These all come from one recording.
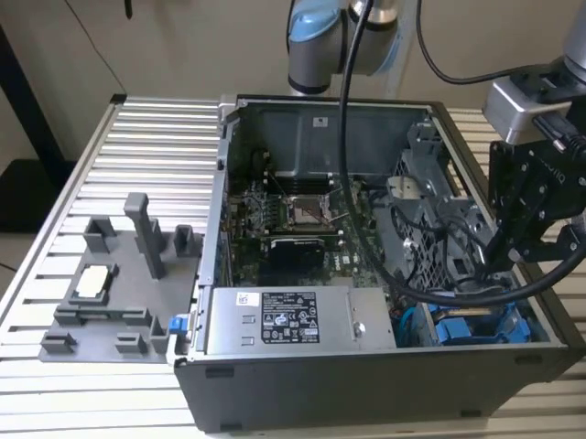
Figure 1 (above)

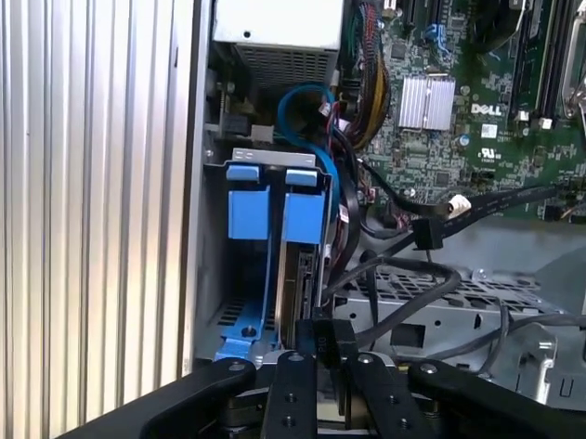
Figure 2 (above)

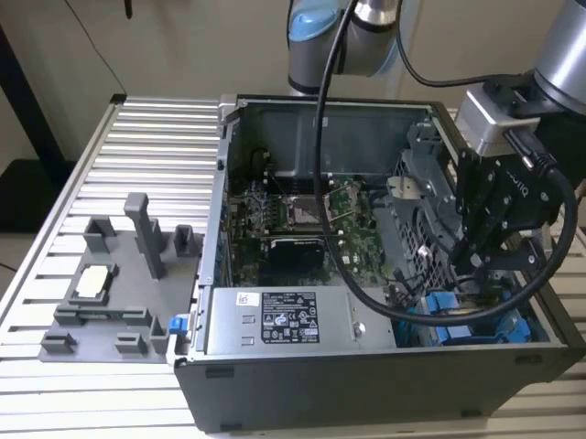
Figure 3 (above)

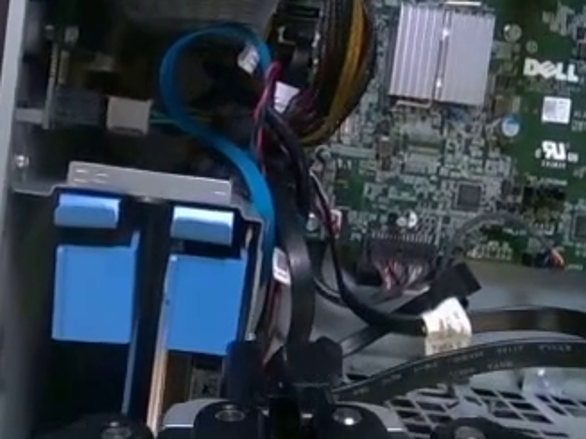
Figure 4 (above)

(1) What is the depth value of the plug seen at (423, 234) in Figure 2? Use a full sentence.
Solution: The plug seen at (423, 234) in Figure 2 appears at a camera distance of 0.158 m.
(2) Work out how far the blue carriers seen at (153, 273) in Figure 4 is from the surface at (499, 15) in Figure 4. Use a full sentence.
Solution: Going straight from the blue carriers seen at (153, 273) in Figure 4 to the surface at (499, 15) in Figure 4 covers 0.217 m.
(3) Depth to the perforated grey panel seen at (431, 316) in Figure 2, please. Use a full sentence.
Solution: The perforated grey panel seen at (431, 316) in Figure 2 has a depth from the camera of 0.260 m.
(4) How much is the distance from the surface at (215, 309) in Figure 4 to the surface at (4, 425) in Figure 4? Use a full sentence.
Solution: Measured point to point, the surface at (215, 309) in Figure 4 and the surface at (4, 425) in Figure 4 are 0.090 m apart.
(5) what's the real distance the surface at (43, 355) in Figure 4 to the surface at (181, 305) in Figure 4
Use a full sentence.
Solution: From the surface at (43, 355) in Figure 4 to the surface at (181, 305) in Figure 4 it is 0.091 m.
